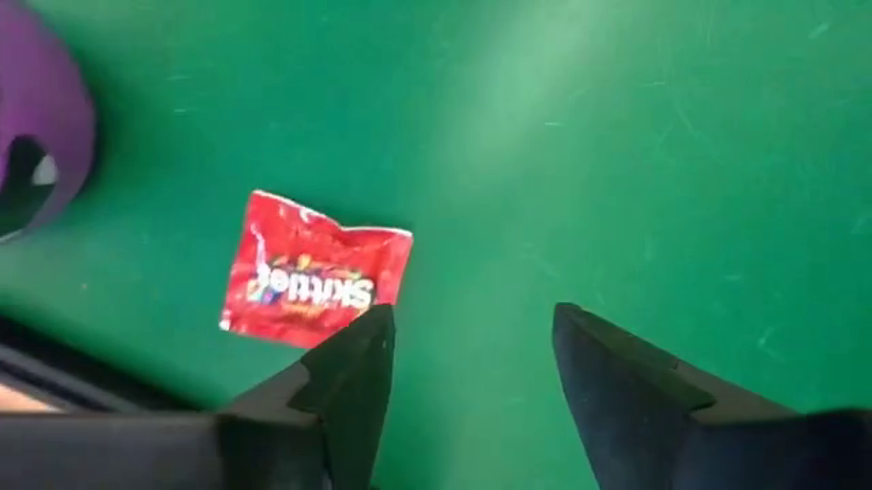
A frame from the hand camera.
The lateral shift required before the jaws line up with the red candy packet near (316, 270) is 7.0 centimetres to the left.
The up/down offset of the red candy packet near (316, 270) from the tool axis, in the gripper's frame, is 2.8 centimetres down.
